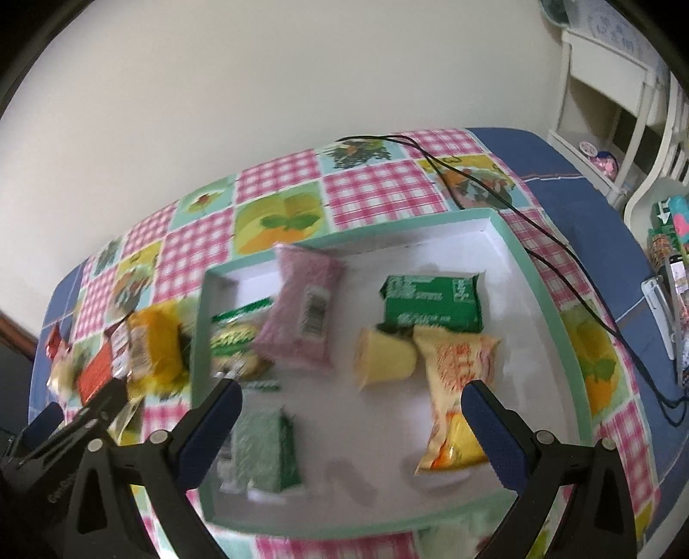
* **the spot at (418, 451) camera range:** 6.2 in.
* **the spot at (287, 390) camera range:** 7.6 in.
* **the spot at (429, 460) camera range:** 5.3 in.
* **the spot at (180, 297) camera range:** 10.1 in.
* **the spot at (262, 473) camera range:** 5.5 in.
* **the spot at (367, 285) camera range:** 8.9 in.
